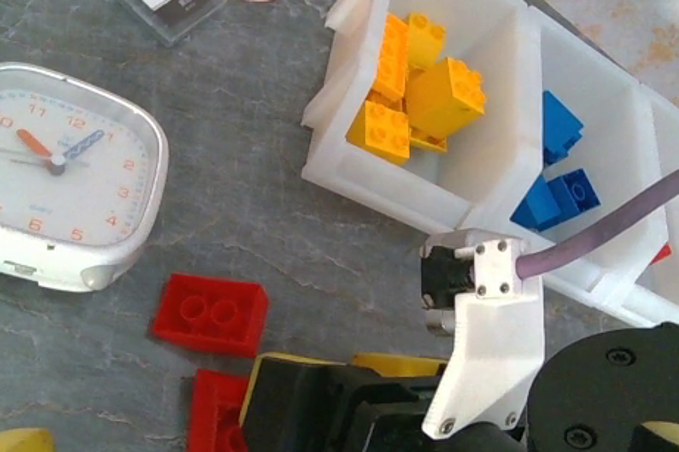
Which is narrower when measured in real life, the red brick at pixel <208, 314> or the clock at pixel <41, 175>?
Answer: The red brick.
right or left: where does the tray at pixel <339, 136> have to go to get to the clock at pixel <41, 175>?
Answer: Left.
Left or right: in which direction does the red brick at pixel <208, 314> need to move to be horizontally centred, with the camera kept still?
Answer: Right.
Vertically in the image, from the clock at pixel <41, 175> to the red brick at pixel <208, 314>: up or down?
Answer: Down.
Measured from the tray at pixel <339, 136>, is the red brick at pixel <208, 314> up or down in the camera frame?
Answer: Down.
